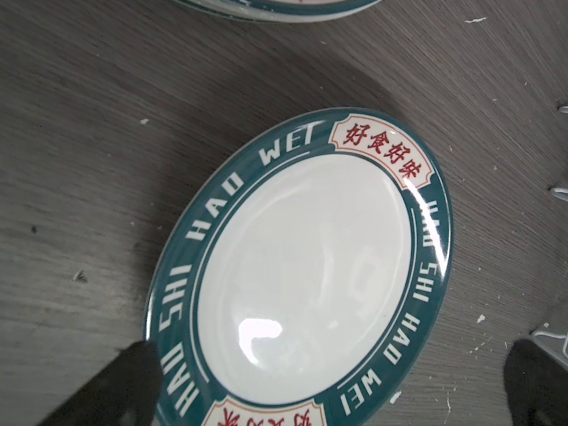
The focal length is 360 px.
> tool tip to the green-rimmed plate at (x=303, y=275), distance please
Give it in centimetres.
8.8 centimeters.
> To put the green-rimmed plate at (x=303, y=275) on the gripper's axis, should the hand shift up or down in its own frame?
Down.
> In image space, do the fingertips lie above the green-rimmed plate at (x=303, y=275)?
No.
